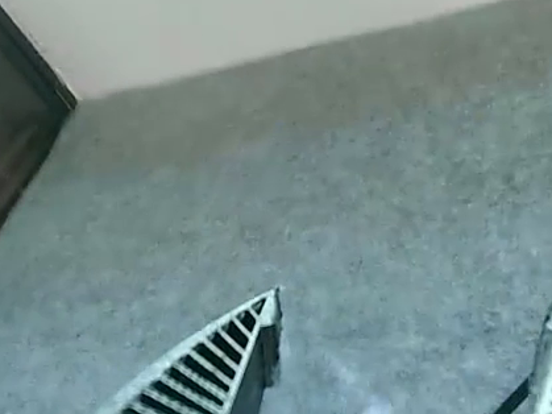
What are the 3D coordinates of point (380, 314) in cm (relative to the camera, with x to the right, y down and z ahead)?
(5.5, 5.7, 31.3)

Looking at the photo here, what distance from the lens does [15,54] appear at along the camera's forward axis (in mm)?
641

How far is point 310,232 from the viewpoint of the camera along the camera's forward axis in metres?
0.376

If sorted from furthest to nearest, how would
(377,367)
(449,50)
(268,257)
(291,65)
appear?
(291,65), (449,50), (268,257), (377,367)

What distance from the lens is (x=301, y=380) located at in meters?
0.305

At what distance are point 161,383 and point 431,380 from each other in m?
0.207

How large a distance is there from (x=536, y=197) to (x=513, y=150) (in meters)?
0.042

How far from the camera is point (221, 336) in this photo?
0.113m

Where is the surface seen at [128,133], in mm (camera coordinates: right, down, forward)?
(-139, -69, 573)

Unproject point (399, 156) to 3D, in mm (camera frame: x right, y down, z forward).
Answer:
(82, -34, 393)

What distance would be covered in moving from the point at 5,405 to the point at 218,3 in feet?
1.242

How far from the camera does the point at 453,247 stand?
12.77 inches

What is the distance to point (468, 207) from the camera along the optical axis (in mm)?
339

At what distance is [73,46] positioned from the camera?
644 mm

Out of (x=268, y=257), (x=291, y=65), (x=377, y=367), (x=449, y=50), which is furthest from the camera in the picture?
(x=291, y=65)

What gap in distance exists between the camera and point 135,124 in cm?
58.2

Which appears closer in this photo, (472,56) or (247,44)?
(472,56)

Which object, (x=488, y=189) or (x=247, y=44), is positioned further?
(x=247, y=44)

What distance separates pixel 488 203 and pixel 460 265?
4.5cm

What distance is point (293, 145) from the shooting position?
44.9 cm

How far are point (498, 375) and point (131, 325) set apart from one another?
8.84 inches

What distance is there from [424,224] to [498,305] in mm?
70

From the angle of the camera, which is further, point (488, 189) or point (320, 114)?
point (320, 114)
